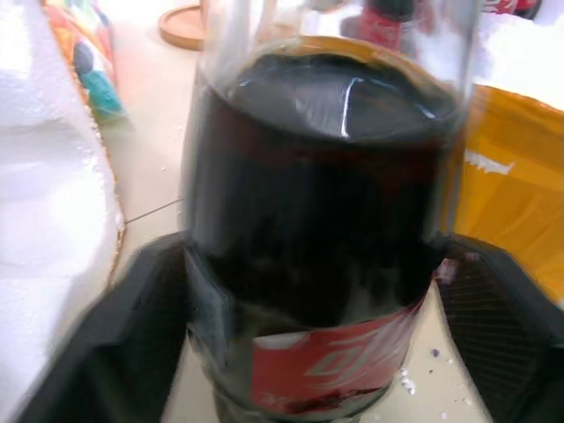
Pixel (x=549, y=155) — depth (millimetres)? Roughly is fine.
Answer: 115
So how far away from us is pixel (x=79, y=259) in this picture (millimetres)? Roughly is fine.
Answer: 160
How far does the camera sit from pixel (x=147, y=296) (millimetres)? Roughly is fine.
Answer: 63
From the camera, how far is pixel (x=33, y=273) (millimetres)? Roughly is fine.
Answer: 134
Give me the range from the camera to pixel (x=427, y=277). Measure in millimetres. Roughly is fine.
Answer: 79
How far from the camera would you say pixel (x=274, y=300) is (millimetres)? Roughly is fine.
Answer: 63
